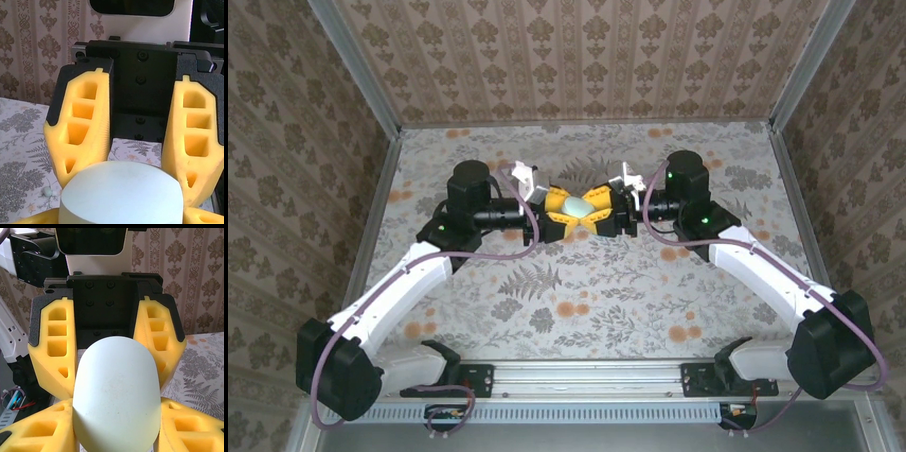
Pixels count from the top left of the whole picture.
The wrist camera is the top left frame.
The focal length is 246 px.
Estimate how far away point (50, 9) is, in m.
0.65
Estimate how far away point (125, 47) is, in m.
0.14
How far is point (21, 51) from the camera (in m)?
0.73
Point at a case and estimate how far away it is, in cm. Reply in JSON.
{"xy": [121, 198], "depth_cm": 7.6}
